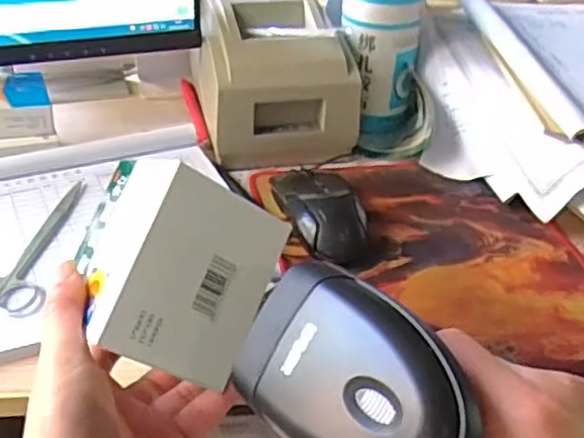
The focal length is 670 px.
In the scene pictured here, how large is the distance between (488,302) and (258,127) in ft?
0.808

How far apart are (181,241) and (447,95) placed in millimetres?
393

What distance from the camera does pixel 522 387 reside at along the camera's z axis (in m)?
0.253

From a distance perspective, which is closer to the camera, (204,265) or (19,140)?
(204,265)

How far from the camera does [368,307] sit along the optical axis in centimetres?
26.3

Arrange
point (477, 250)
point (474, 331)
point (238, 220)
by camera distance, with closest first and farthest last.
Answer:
point (238, 220), point (474, 331), point (477, 250)

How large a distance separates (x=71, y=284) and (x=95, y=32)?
347 millimetres

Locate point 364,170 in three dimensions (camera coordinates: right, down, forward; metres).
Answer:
(0.066, -0.044, 0.624)

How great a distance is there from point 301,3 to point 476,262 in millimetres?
300

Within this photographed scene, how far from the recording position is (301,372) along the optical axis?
0.262 m

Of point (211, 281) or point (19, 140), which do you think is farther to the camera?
point (19, 140)

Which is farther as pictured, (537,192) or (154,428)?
(537,192)

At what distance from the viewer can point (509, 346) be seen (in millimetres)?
451

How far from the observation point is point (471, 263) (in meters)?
0.522

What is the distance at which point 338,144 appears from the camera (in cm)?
62.0

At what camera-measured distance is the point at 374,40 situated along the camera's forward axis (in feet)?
2.106

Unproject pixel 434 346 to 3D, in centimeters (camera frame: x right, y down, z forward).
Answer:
(5.2, 4.7, 24.7)

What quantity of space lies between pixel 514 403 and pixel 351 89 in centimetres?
39.2

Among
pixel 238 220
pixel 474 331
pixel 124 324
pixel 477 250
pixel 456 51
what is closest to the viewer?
pixel 124 324

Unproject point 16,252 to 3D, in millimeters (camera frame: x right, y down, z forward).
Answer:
(-200, 24, 478)

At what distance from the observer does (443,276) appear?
507mm

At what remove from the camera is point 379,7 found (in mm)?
629

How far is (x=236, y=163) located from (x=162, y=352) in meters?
0.314
